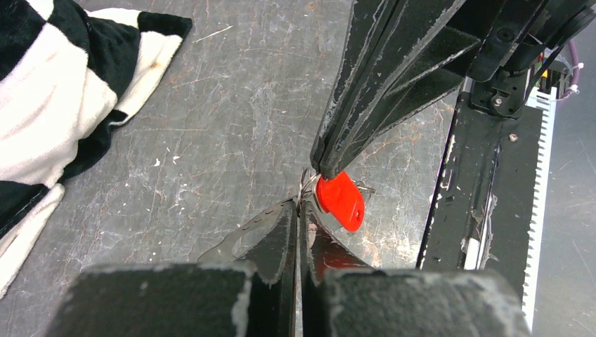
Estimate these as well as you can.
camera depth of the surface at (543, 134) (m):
0.412
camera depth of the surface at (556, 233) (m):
0.360
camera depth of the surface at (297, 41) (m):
0.478
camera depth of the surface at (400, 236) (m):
0.363
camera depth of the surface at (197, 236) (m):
0.364
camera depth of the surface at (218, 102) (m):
0.435
